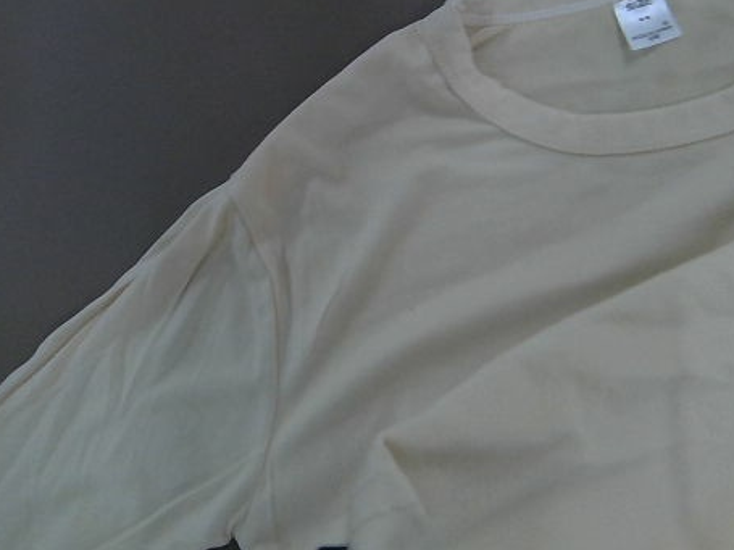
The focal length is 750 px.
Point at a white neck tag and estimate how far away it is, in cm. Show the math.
Pixel: (647, 21)
Endpoints: (621, 28), (670, 11)
Size in the image = √((670 - 621)² + (28 - 11)²) = 52 px
Real size ≈ 2.1 cm
Distance = focal length · real size / size in the image = 750 · 2.1 / 52 = 30.3 cm
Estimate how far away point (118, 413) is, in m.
0.348
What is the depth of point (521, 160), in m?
0.324
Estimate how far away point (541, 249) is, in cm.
31.3
